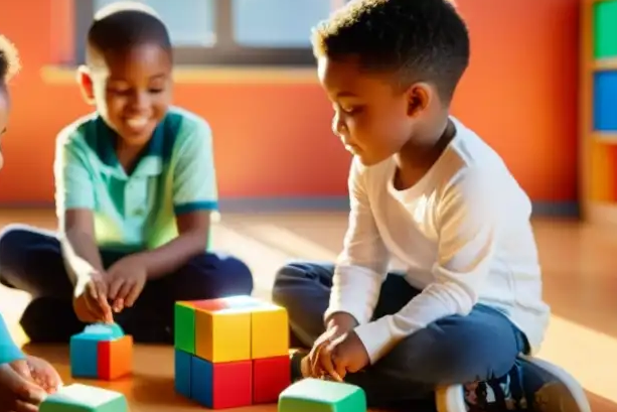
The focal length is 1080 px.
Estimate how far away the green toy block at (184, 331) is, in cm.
154.2
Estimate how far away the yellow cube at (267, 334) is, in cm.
151.7
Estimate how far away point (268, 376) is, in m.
1.524
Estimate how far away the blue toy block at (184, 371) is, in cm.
156.1
